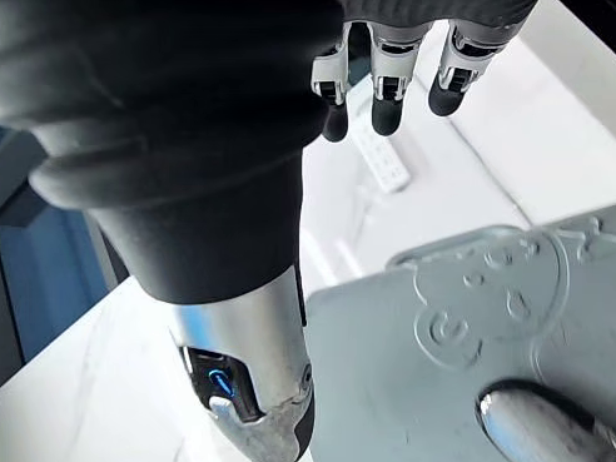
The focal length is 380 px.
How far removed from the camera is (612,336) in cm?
14.6

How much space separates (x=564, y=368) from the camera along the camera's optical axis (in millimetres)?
148

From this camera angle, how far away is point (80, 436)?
0.87 metres

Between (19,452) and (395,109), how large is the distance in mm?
1244

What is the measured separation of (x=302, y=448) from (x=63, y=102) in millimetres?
79

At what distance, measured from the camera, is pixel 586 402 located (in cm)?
14.6

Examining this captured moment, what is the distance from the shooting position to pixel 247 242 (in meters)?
0.06

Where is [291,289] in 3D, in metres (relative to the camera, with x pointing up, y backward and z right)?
(-0.011, -0.072, -0.003)

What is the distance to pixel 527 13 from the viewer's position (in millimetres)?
101

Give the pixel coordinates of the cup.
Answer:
(544, 337)

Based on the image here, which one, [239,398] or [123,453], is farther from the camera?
[123,453]

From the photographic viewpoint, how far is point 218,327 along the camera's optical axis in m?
0.07

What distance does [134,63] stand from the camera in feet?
0.16

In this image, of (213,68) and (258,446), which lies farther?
(258,446)

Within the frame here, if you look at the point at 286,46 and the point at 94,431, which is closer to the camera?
the point at 286,46

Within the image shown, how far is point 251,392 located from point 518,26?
0.12 m

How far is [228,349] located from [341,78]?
114mm

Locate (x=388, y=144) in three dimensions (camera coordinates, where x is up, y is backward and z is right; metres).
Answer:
(0.217, -0.943, 0.204)
